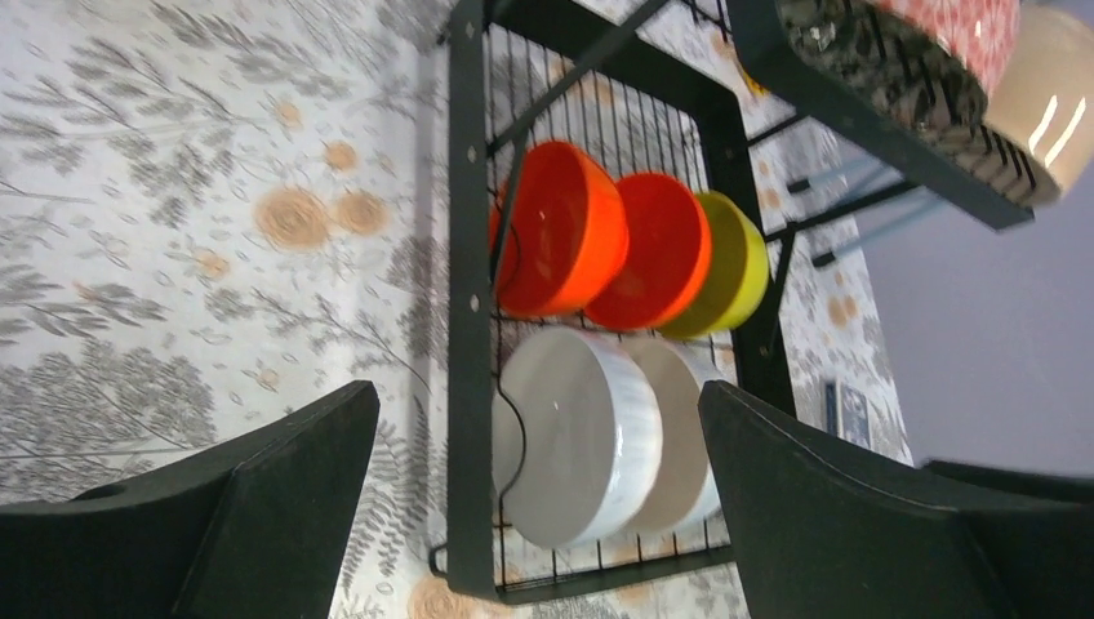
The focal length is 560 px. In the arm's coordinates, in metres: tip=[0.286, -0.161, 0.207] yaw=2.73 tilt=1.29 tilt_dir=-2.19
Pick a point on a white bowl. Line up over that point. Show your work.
White bowl: at (576, 386)
Where the gripper would land: (331, 449)
Offset right in the picture ~ 0.093 m
Offset up in the picture ~ 0.030 m
Picture right, in the arm's axes = (cos(yaw), sin(yaw)) = (cos(2.73), sin(2.73)) = (-0.916, 0.400)
Picture up, in the arm's axes = (-sin(yaw), cos(yaw)) = (-0.400, -0.916)
Move = offset right * picture right + offset up * picture up = 0.093 * (-0.916, 0.400) + 0.030 * (-0.400, -0.916) = (-0.097, 0.010) m
Goal = tip + move = (0.286, -0.161) + (-0.097, 0.010) = (0.189, -0.151) m
Length of the move = sqrt((-0.097)**2 + 0.010**2) = 0.098 m
Lined up before the move (within 0.02 m)? 0.098 >= 0.02, so no
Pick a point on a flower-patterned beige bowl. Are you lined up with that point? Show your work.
Flower-patterned beige bowl: at (1039, 116)
Where the gripper would land: (331, 449)
Offset right in the picture ~ 0.226 m
Offset up in the picture ~ 0.144 m
Picture right, in the arm's axes = (cos(yaw), sin(yaw)) = (cos(2.73), sin(2.73)) = (-0.916, 0.400)
Picture up, in the arm's axes = (-sin(yaw), cos(yaw)) = (-0.400, -0.916)
Move = offset right * picture right + offset up * picture up = 0.226 * (-0.916, 0.400) + 0.144 * (-0.400, -0.916) = (-0.265, -0.042) m
Goal = tip + move = (0.286, -0.161) + (-0.265, -0.042) = (0.021, -0.203) m
Length of the move = sqrt((-0.265)**2 + (-0.042)**2) = 0.268 m
Lined up (within 0.02 m)? 0.268 >= 0.02, so no
